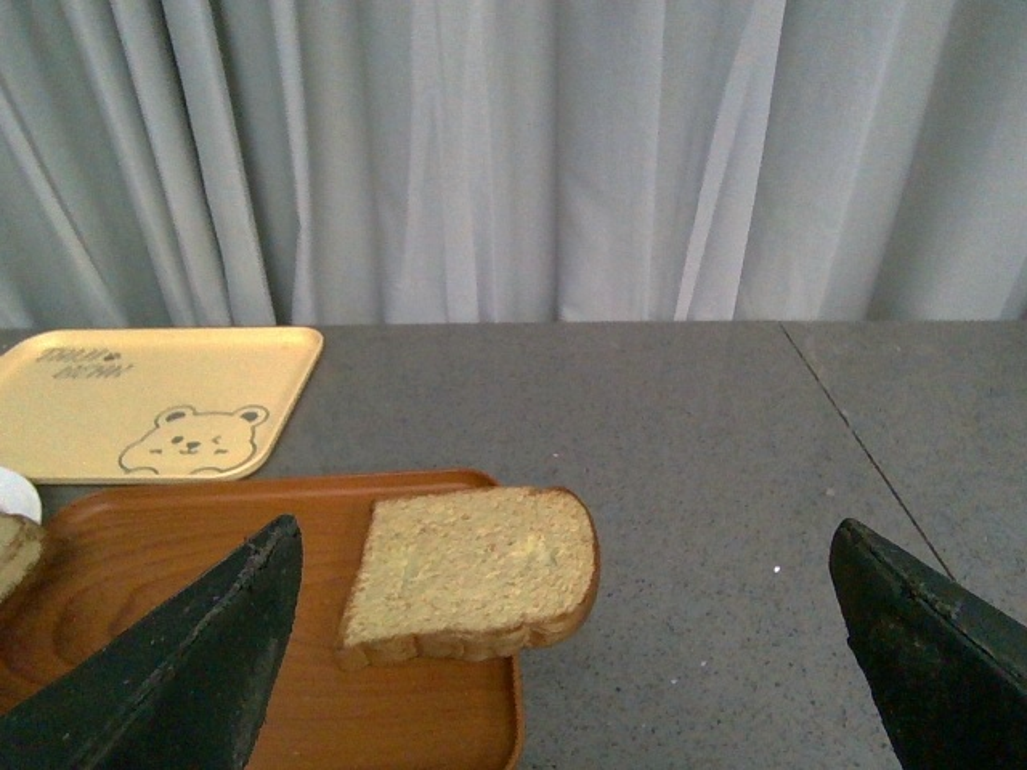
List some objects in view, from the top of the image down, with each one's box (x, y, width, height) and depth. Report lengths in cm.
- white curtain: [0, 0, 1027, 329], 58.3 cm
- yellow cutting board: [0, 327, 323, 156], 56.1 cm
- white plate: [0, 467, 42, 58], 43.0 cm
- brown tray: [0, 470, 523, 300], 41.9 cm
- bread slice: [337, 488, 262, 181], 36.4 cm
- bread slice: [0, 512, 47, 91], 35.6 cm

